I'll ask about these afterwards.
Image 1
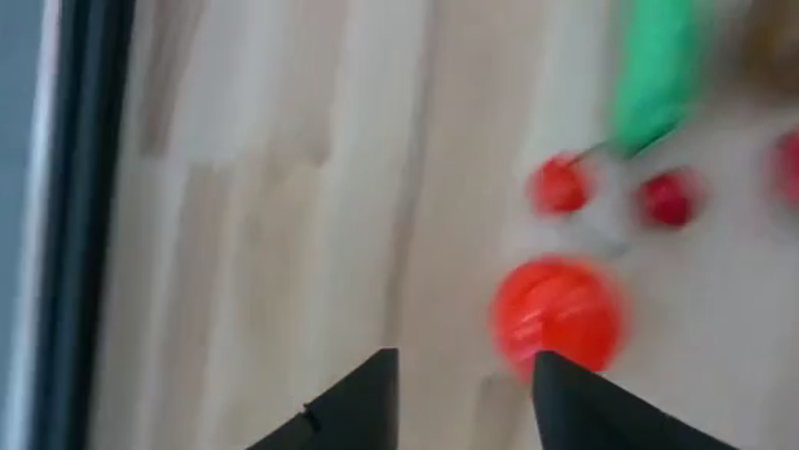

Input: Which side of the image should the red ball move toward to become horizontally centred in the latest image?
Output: Left
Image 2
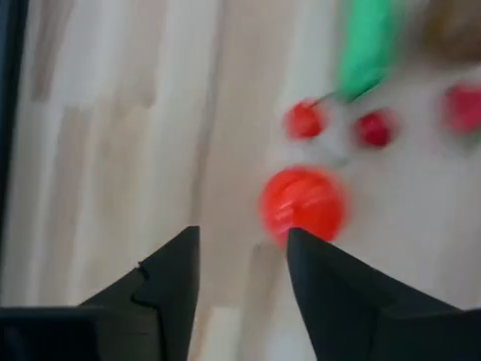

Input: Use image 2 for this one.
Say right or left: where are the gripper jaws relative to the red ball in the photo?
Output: Left
